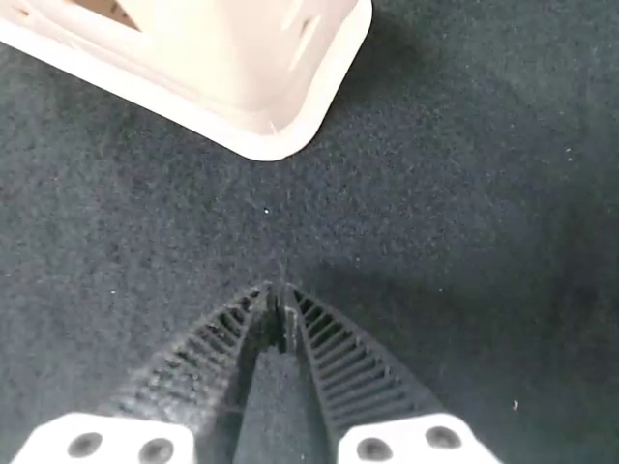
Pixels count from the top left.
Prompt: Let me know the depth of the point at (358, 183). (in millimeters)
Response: It's roughly 155 mm from the lens.

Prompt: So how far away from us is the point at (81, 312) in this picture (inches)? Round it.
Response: 6 in or so.

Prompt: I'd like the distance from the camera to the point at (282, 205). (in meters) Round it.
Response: That's 0.15 m.

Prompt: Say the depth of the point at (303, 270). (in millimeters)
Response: Maybe 144 mm.

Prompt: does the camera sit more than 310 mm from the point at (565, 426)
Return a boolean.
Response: false

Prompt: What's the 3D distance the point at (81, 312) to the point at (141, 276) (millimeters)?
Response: It comes to 23 mm.

